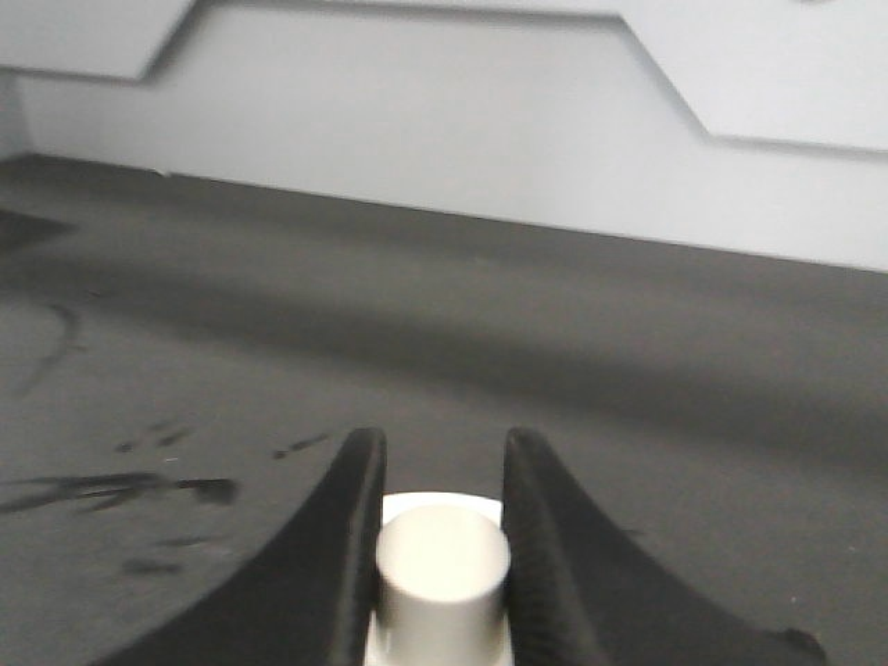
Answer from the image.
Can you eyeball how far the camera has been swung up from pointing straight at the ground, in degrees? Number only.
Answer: 63
